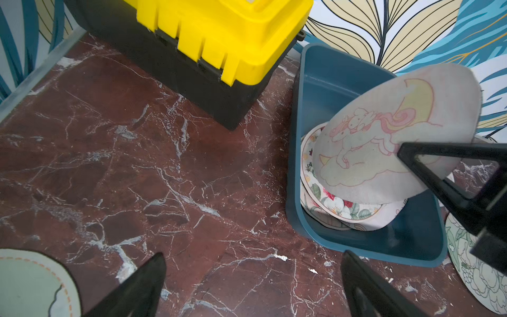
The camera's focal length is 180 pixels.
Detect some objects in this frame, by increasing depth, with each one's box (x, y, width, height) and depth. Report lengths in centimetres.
yellow black toolbox: [65, 0, 248, 130]; 17.4 cm
blue plastic bin: [286, 43, 161, 224]; 40.7 cm

